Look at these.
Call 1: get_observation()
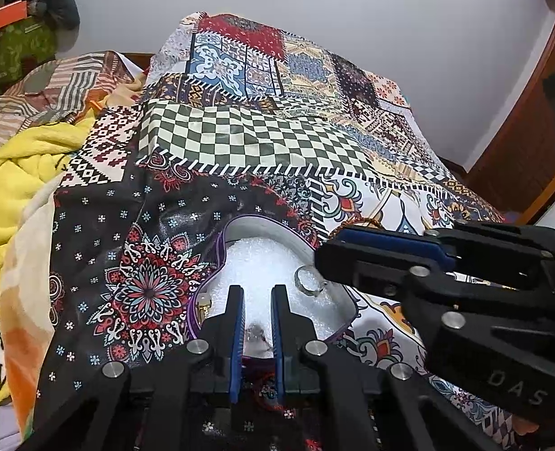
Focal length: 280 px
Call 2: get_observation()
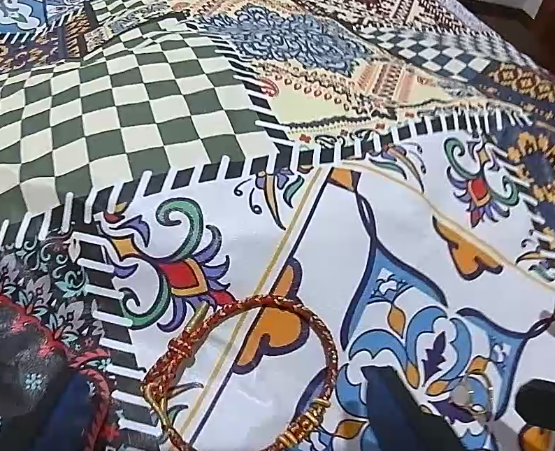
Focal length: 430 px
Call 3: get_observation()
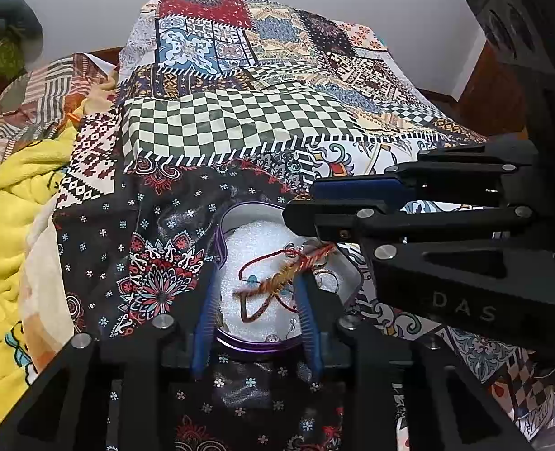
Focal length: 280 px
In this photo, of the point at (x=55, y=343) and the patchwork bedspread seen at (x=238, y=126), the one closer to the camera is the point at (x=55, y=343).
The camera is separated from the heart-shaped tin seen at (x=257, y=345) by six inches.
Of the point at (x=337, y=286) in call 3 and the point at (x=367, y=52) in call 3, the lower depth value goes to the point at (x=337, y=286) in call 3.
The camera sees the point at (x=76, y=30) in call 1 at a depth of thirty-seven inches.
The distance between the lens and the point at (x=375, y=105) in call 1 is twenty-seven inches.
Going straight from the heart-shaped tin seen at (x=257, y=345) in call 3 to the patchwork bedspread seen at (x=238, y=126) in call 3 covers eight inches.
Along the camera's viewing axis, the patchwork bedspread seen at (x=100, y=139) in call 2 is six inches out.
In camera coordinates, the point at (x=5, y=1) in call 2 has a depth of thirteen inches.
